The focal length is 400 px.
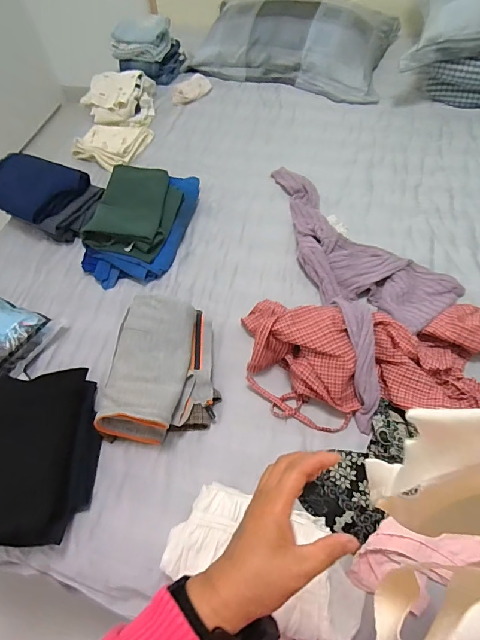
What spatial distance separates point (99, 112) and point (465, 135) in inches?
47.46

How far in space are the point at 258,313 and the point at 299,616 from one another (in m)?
0.557

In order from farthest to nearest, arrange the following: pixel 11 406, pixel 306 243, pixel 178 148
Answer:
pixel 178 148, pixel 306 243, pixel 11 406

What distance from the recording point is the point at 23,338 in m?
0.882

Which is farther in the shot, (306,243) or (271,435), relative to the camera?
(306,243)

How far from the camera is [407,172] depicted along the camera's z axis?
46.83 inches

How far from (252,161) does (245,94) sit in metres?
0.398

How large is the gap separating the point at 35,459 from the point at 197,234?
672mm

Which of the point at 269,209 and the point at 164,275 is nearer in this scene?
the point at 164,275

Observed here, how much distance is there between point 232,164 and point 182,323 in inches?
27.21

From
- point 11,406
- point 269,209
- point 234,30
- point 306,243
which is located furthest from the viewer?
point 234,30

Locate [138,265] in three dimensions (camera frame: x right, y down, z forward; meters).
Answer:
(-0.253, -0.136, 1.004)

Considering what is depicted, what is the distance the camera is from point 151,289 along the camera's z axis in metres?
1.003

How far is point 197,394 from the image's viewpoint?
2.617 feet

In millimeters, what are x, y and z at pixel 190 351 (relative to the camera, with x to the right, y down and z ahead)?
(-98, 62, 801)

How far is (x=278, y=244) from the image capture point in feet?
3.476

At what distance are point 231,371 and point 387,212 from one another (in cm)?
63.4

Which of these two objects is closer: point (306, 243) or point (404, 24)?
point (306, 243)

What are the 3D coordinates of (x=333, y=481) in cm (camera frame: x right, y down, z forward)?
(16.1, 28.0, 69.7)

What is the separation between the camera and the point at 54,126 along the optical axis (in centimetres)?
239.4

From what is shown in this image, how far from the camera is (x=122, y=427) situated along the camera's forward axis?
2.555ft

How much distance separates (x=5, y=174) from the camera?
3.643 feet

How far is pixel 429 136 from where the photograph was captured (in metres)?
1.266
